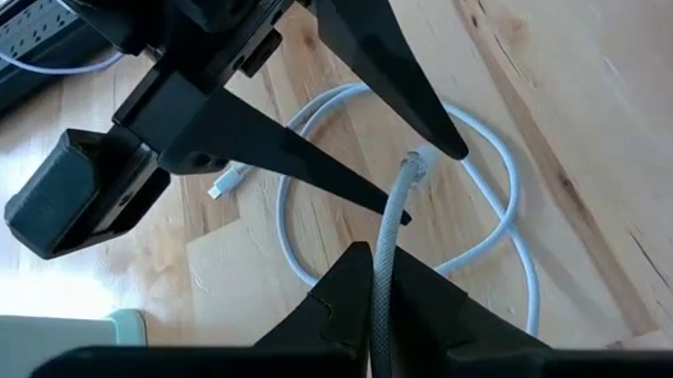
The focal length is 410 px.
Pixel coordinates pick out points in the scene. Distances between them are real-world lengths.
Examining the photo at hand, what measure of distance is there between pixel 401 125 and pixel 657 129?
11.8 cm

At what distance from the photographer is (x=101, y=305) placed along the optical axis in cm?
28.8

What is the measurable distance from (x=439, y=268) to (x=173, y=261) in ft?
0.572

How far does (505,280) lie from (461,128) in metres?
0.080

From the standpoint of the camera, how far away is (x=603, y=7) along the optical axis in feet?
0.676

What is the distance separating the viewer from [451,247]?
0.659 feet

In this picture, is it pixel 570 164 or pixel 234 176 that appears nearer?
pixel 570 164

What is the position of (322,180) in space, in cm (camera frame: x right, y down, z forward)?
(-0.5, -0.3, 13.5)

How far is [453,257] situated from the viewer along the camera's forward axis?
19.9 cm

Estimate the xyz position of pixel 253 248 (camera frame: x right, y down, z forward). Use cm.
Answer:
(-5.0, 3.6, 24.9)

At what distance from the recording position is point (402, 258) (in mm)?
91

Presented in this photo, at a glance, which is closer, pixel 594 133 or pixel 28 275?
pixel 594 133

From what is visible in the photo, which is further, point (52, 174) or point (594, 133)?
point (594, 133)

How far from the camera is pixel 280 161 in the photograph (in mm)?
131

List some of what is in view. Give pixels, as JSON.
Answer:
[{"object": "cable", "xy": [383, 286]}]

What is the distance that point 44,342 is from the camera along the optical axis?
214 millimetres

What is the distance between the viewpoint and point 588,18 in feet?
0.681

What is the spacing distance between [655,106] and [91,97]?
1.380 ft
